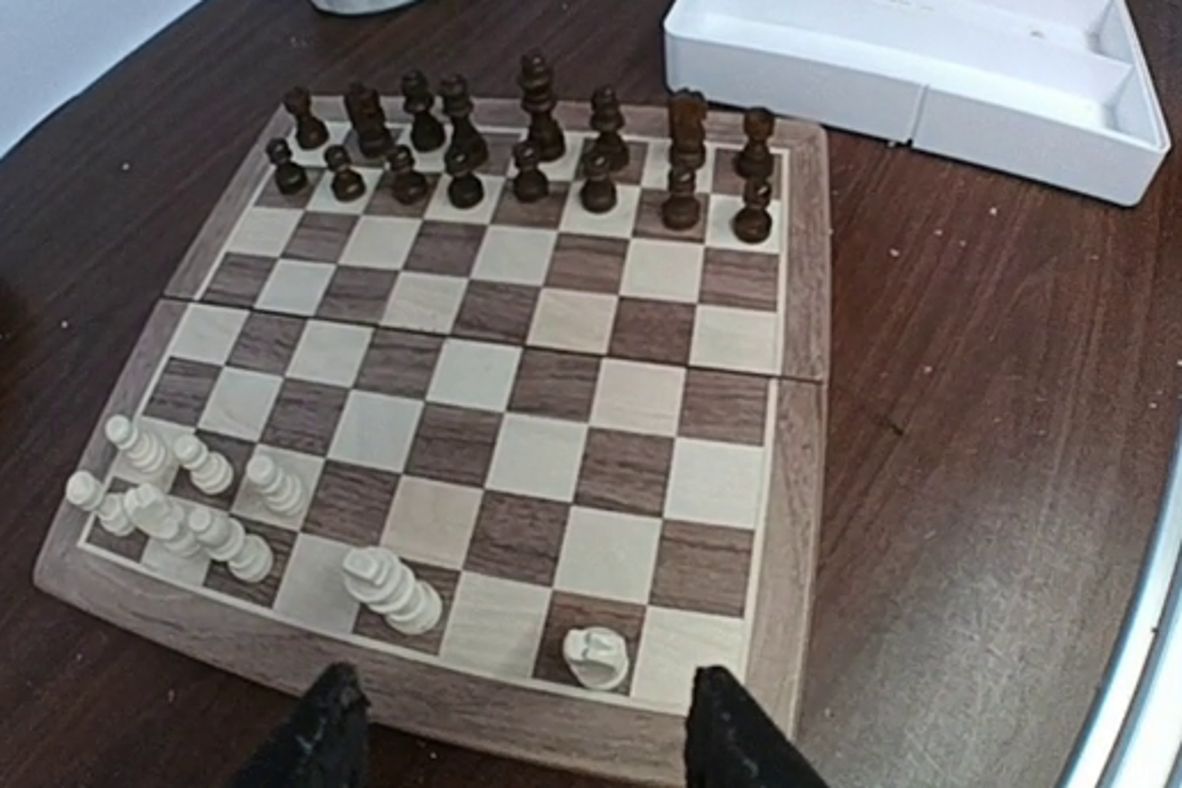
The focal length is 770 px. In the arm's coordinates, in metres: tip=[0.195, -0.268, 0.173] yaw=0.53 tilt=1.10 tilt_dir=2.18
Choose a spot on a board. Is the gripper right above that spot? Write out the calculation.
Board: at (557, 402)
Spot straight below the gripper: (597, 771)
Gap right in the image ≈ -0.010 m
Gap up in the image ≈ 0.127 m
Image right, in the arm's axes = (cos(yaw), sin(yaw)) = (cos(0.53), sin(0.53)) = (0.863, 0.506)
Image up, in the arm's axes = (-sin(yaw), cos(yaw)) = (-0.506, 0.863)
Move = gap right × image right + gap up × image up = -0.010 × (0.863, 0.506) + 0.127 × (-0.506, 0.863) = (-0.073, 0.105) m
Goal = tip + move = (0.195, -0.268) + (-0.073, 0.105) = (0.122, -0.163) m
Length of the move = √((-0.073)² + 0.105²) = 0.128 m
Lined up (within 0.02 m)? 0.128 ≥ 0.02, so no
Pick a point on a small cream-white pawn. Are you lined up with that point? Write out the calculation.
Small cream-white pawn: at (221, 534)
Spot straight below the gripper: (597, 771)
Gap right in the image ≈ -0.121 m
Gap up in the image ≈ 0.071 m
Image right, in the arm's axes = (cos(yaw), sin(yaw)) = (cos(0.53), sin(0.53)) = (0.863, 0.506)
Image up, in the arm's axes = (-sin(yaw), cos(yaw)) = (-0.506, 0.863)
Move = gap right × image right + gap up × image up = -0.121 × (0.863, 0.506) + 0.071 × (-0.506, 0.863) = (-0.140, 0.000) m
Goal = tip + move = (0.195, -0.268) + (-0.140, 0.000) = (0.055, -0.268) m
Length of the move = √((-0.140)² + 0.000²) = 0.140 m
Lined up (within 0.02 m)? 0.140 ≥ 0.02, so no
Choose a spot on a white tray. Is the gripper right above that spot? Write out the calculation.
White tray: at (981, 42)
Spot straight below the gripper: (597, 771)
Gap right in the image ≈ 0.237 m
Gap up in the image ≈ 0.329 m
Image right, in the arm's axes = (cos(yaw), sin(yaw)) = (cos(0.53), sin(0.53)) = (0.863, 0.506)
Image up, in the arm's axes = (-sin(yaw), cos(yaw)) = (-0.506, 0.863)
Move = gap right × image right + gap up × image up = 0.237 × (0.863, 0.506) + 0.329 × (-0.506, 0.863) = (0.038, 0.404) m
Goal = tip + move = (0.195, -0.268) + (0.038, 0.404) = (0.233, 0.136) m
Length of the move = √(0.038² + 0.404²) = 0.406 m
Lined up (within 0.02 m)? 0.406 ≥ 0.02, so no
